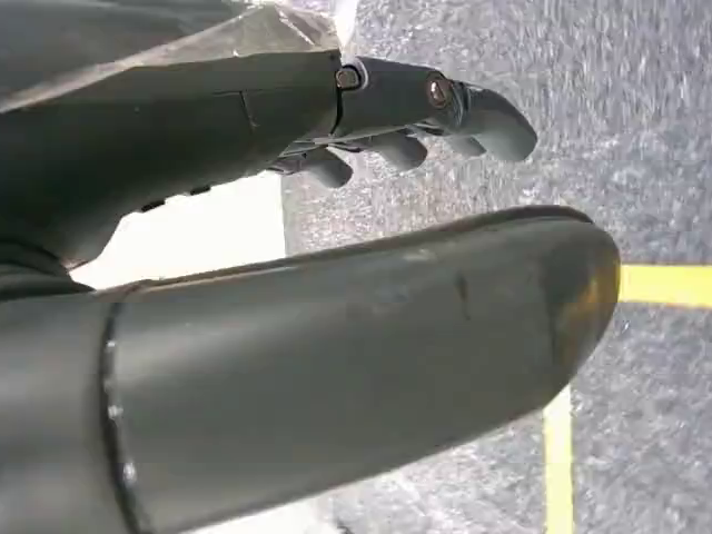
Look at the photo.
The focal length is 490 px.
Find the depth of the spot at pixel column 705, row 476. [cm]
The distance between the lens and the spot at pixel column 705, row 476 is 45.7 centimetres.
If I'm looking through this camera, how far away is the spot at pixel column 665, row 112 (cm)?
The camera sees the spot at pixel column 665, row 112 at a depth of 44.5 centimetres.
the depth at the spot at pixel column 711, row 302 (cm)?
The spot at pixel column 711, row 302 appears at a camera distance of 43.4 centimetres.
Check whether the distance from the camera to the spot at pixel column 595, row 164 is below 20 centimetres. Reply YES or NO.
NO
